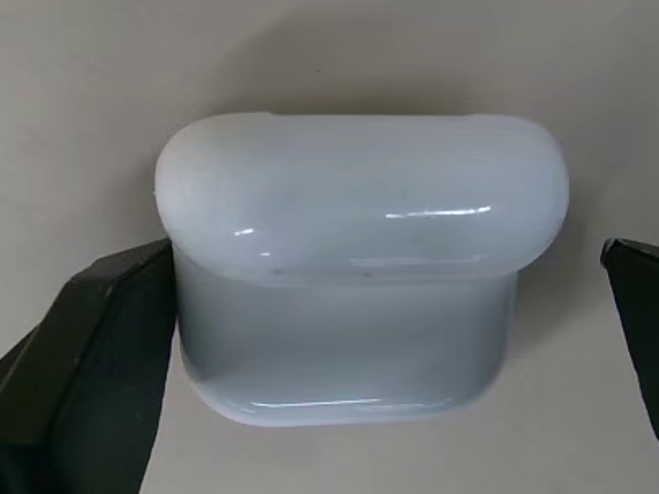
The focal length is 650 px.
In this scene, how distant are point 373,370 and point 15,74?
0.206 feet

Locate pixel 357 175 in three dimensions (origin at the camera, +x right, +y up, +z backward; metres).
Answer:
(0.003, 0.009, -0.079)

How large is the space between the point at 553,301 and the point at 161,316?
0.059 m

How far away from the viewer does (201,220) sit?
0.259 feet

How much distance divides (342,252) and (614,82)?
4.8 centimetres

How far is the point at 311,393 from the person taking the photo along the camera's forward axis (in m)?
0.090

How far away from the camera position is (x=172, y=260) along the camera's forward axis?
0.090 m

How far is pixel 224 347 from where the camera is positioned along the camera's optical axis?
3.44 inches

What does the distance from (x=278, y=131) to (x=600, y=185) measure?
0.162ft

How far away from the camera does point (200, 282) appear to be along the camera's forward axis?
8.5 centimetres

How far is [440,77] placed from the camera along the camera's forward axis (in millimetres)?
88

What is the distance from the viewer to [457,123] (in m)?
0.084

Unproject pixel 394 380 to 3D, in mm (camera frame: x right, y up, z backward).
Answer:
(9, -19, -91)

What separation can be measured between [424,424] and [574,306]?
0.030 metres

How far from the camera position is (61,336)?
68 mm

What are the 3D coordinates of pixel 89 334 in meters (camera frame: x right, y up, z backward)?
(-0.025, -0.009, -0.068)

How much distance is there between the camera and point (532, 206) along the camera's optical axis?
0.259ft

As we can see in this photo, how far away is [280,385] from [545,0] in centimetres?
6.4
